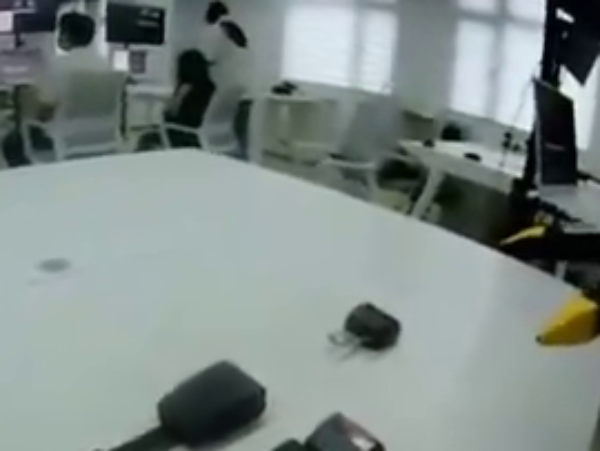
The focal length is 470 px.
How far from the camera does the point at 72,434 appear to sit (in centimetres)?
29.3

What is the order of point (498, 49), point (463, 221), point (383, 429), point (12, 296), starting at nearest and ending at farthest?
point (383, 429) < point (12, 296) < point (463, 221) < point (498, 49)

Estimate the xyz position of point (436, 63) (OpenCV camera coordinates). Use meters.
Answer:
(1.440, -1.591, 4.430)

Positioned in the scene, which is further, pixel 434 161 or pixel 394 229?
pixel 434 161

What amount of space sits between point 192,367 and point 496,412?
11.76 inches

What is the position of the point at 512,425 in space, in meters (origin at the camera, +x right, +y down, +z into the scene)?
(0.214, 0.176, 0.390)

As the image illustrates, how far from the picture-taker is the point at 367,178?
3.293 meters

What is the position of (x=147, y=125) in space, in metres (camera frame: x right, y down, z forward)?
(-1.244, -0.859, 3.778)

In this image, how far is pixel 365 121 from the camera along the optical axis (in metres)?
3.353

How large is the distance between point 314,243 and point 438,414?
422mm

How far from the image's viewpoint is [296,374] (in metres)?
0.425

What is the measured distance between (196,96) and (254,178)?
109.01 inches

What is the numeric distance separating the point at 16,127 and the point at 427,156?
2654 millimetres

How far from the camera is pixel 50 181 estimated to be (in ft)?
3.200

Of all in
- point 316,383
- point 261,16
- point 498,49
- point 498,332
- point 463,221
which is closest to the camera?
point 316,383

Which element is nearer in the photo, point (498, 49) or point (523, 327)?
point (523, 327)

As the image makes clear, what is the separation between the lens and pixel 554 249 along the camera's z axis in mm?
380

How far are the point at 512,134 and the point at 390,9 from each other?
185.2 cm

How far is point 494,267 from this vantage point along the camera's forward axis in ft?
2.660

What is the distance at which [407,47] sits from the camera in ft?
15.092

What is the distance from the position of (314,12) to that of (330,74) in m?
0.801

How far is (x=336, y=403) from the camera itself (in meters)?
0.394

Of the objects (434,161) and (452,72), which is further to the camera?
(452,72)
